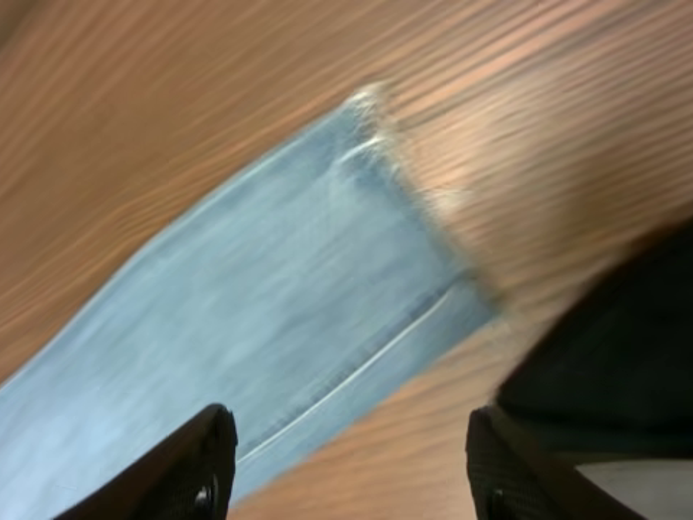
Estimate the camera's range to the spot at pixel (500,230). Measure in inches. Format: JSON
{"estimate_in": 8.2}
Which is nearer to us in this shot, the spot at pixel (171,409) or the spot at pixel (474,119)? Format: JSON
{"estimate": "spot at pixel (474,119)"}
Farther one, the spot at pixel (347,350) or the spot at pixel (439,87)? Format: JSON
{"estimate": "spot at pixel (347,350)"}
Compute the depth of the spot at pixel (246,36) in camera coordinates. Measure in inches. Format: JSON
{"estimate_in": 9.2}
